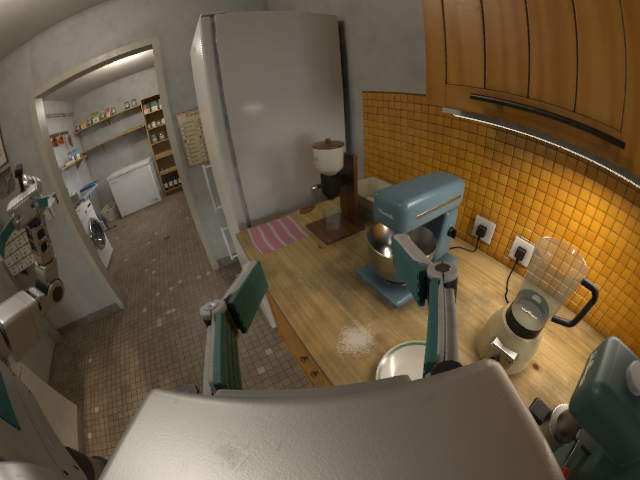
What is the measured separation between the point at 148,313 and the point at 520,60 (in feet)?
8.606

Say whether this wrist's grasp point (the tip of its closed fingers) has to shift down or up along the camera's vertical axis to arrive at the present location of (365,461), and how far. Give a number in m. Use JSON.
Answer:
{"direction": "down", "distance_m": 0.016}

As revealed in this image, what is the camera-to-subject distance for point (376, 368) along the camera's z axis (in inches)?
19.72

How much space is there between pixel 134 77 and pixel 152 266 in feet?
12.307

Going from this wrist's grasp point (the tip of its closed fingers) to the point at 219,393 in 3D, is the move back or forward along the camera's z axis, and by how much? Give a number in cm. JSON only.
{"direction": "back", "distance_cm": 11.5}

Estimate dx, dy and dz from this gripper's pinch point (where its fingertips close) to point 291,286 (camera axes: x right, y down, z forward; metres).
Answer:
(-0.093, 0.122, 0.576)

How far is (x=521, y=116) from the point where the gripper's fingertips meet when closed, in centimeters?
41.9

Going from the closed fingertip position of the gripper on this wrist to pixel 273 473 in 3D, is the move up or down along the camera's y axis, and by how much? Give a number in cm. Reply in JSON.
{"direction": "down", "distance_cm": 2.0}

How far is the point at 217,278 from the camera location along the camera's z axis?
2.142 m

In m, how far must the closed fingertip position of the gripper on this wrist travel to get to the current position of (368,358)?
0.451

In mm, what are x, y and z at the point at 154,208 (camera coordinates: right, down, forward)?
(-3021, -575, 3762)

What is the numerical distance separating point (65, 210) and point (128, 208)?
2.881 meters

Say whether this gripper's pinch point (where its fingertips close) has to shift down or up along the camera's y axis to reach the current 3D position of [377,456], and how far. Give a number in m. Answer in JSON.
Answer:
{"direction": "down", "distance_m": 0.016}

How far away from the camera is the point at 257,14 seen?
0.689 m

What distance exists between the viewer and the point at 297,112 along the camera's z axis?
101.9 centimetres

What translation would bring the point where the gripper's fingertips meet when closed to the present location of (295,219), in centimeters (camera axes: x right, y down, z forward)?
(-11.4, -11.3, 91.6)

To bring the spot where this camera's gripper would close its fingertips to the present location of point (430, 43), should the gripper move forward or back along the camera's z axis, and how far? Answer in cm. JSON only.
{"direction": "forward", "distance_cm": 18.0}

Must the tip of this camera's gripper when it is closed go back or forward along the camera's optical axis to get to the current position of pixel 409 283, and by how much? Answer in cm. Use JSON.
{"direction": "back", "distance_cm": 2.8}

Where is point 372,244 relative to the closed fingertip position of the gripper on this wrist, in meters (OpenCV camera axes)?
(0.154, -0.008, 0.559)

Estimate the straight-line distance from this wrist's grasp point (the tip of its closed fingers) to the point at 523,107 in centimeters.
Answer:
39.1
